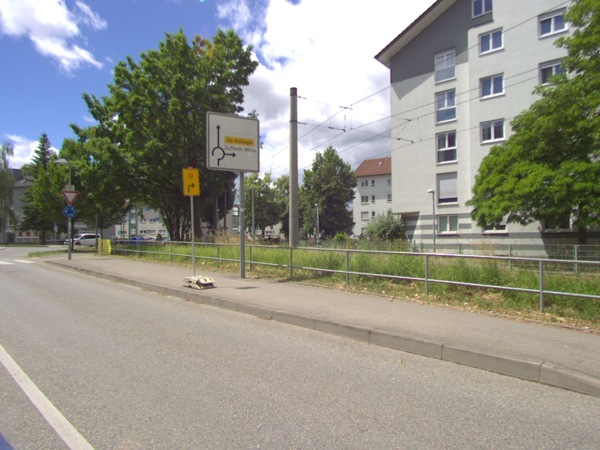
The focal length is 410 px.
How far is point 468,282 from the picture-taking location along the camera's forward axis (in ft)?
26.6

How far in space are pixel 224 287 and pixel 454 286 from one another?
5090 mm

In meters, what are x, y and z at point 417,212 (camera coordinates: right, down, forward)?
(8.21, -0.82, 28.30)

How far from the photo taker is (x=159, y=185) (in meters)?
29.4

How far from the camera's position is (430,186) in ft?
90.3

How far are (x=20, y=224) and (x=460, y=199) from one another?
71.1 m

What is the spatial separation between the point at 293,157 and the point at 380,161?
6220cm

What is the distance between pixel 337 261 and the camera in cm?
1115

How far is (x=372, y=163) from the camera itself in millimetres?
75380

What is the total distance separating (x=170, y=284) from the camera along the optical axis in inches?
398

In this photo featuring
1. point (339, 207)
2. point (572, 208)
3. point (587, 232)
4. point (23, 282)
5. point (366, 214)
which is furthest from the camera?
point (366, 214)

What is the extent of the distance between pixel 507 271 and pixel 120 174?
22159 millimetres

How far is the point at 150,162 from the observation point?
77.9 feet

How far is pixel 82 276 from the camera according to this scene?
14.3 m

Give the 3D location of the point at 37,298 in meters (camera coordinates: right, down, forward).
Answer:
(-6.10, 1.67, 9.50)

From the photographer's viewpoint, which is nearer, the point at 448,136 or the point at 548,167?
the point at 548,167

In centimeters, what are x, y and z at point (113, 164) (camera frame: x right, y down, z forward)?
(-1027, -323, 2248)

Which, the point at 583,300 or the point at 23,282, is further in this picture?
the point at 23,282

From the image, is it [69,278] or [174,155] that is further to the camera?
[174,155]

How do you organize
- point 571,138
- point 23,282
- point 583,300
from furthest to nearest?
point 571,138 → point 23,282 → point 583,300

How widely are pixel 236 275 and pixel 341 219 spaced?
3981 centimetres

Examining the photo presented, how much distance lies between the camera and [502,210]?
17185 millimetres

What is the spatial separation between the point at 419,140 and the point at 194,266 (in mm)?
19307
